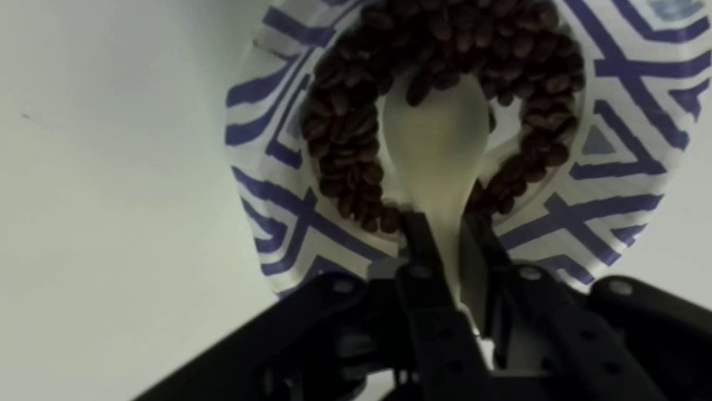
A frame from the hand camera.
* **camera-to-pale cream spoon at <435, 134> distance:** 176 mm.
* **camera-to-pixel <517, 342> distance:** 116 mm.
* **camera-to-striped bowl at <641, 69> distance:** 164 mm.
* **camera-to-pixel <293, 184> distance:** 166 mm.
